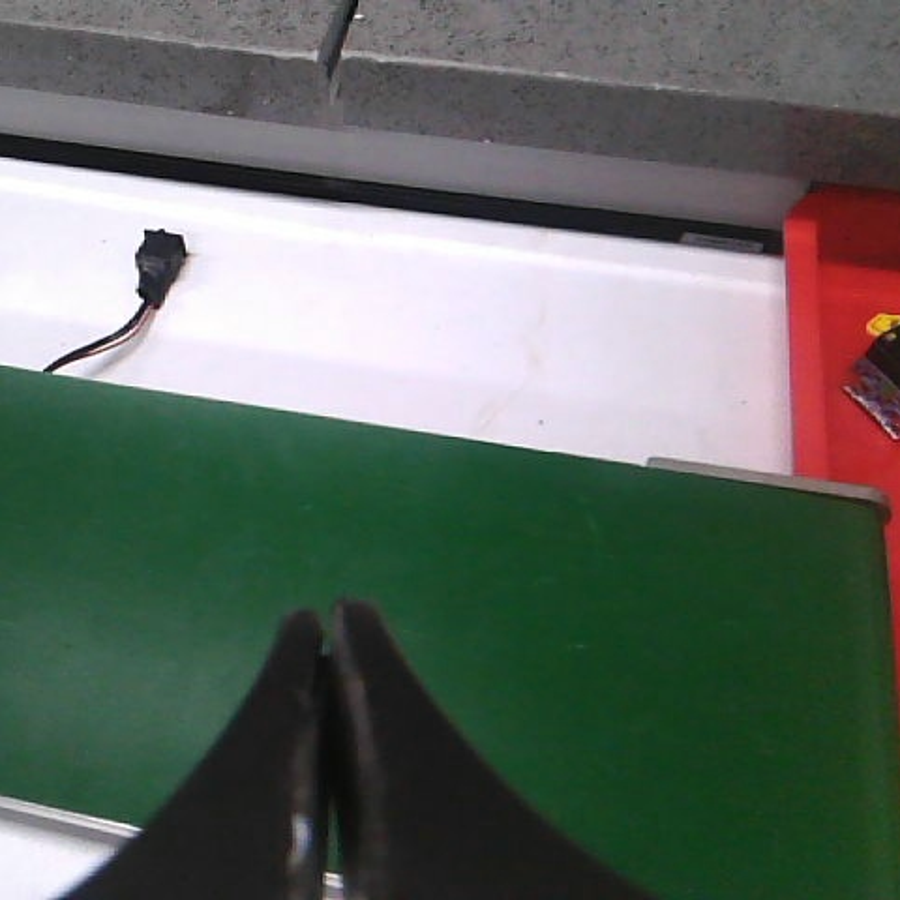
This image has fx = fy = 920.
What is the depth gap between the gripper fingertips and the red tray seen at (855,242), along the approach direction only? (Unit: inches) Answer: ~13.3 inches.
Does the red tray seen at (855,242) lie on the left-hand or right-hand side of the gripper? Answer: Right.
